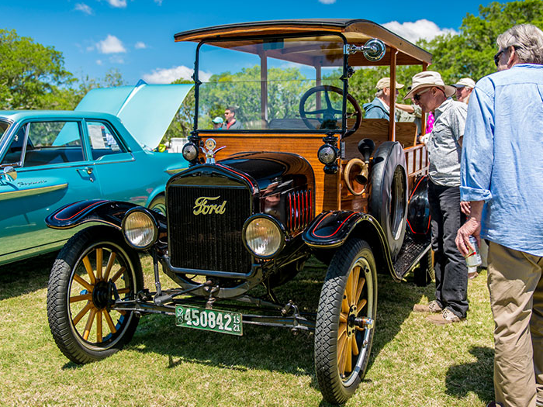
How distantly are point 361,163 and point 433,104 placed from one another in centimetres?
96

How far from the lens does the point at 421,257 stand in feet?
14.3

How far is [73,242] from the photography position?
328 centimetres

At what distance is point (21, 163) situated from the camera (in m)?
4.86

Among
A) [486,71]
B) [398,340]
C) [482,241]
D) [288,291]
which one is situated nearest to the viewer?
[398,340]

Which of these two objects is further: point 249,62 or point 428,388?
point 249,62

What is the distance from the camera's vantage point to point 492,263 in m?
2.48

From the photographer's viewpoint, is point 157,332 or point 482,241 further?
point 482,241

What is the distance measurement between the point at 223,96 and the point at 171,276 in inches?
63.3

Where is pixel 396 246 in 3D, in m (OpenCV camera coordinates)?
(1.01, 0.35, 3.95)

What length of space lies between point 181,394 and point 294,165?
164 centimetres

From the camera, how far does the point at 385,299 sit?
455cm

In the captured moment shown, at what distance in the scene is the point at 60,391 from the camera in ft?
10.0

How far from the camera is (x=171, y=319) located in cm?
419

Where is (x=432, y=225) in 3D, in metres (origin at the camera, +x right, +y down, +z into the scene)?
(1.41, 0.19, 4.23)

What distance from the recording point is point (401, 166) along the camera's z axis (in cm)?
420

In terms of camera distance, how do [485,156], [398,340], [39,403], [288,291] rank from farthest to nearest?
[288,291], [398,340], [39,403], [485,156]

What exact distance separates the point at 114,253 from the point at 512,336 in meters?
2.65

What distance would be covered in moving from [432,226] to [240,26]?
2303 mm

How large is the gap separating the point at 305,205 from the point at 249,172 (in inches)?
20.4

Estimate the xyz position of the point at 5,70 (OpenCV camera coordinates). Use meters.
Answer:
(-11.32, -5.66, 21.45)

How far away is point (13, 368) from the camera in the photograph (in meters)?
3.38

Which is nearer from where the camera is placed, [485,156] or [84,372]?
[485,156]
